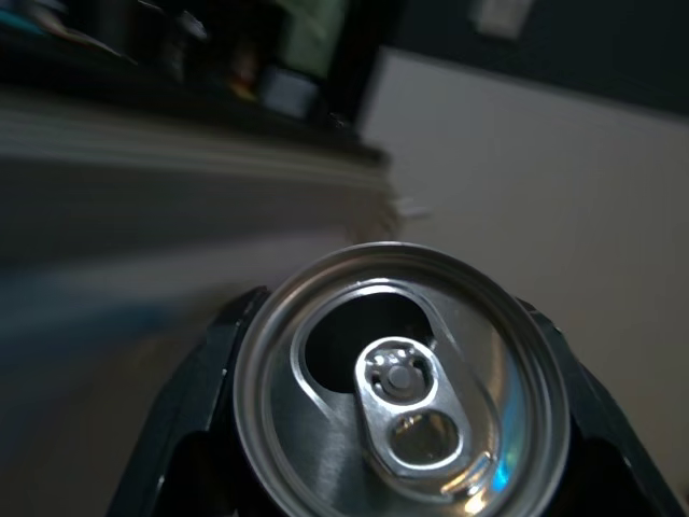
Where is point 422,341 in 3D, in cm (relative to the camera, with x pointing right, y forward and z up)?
(1.4, 7.7, -1.5)

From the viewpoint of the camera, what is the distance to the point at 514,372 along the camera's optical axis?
0.072m

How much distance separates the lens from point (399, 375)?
0.072 metres

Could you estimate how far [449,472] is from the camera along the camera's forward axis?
0.064m

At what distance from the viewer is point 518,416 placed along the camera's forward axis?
69 mm

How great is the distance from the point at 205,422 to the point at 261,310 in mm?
20

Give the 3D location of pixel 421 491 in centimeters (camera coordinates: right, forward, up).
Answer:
(1.1, 6.3, -3.4)

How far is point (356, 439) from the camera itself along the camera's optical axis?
0.219 ft

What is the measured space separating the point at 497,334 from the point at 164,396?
5.6 centimetres

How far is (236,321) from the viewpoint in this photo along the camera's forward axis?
7.7 cm

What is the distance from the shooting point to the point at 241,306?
0.081 meters

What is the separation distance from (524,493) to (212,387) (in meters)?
0.049

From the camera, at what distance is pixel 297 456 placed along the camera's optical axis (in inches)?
2.54

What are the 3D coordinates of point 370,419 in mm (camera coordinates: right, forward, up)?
(4, 66, -25)

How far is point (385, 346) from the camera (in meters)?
0.076
